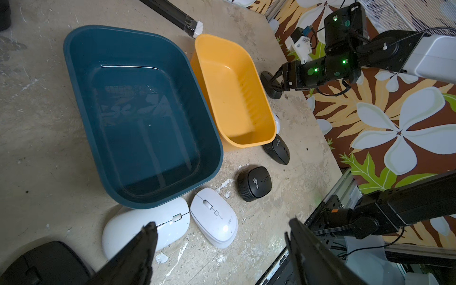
the white mouse near column 212, row 213 major axis length - 93 millimeters
the yellow plastic tub near column 222, row 62 depth (from camera) - 411 millimeters
the white mouse near column 212, row 213 width (real) - 59 millimeters
